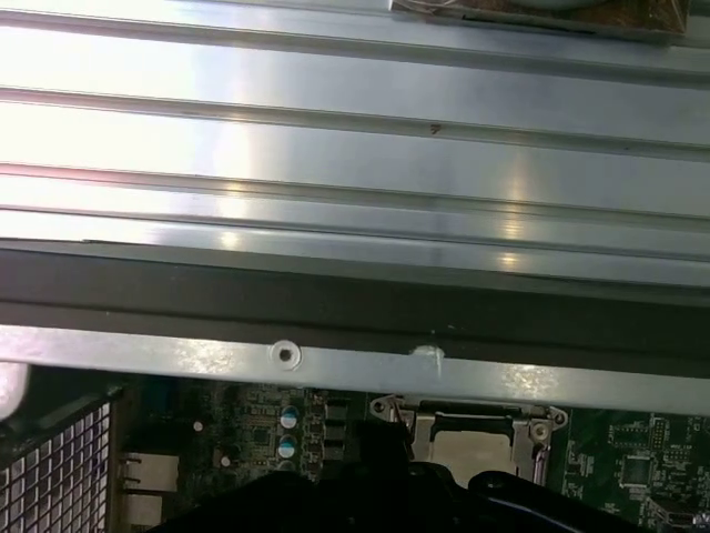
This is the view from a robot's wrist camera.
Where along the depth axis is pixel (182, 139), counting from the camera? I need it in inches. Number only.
9.1
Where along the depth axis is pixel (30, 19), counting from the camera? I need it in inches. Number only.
8.8
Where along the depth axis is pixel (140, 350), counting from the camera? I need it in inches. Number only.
2.8
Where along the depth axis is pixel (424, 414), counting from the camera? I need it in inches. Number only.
8.7
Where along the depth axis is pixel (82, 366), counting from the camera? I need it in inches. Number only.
2.8
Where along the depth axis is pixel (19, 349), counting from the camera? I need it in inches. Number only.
2.8
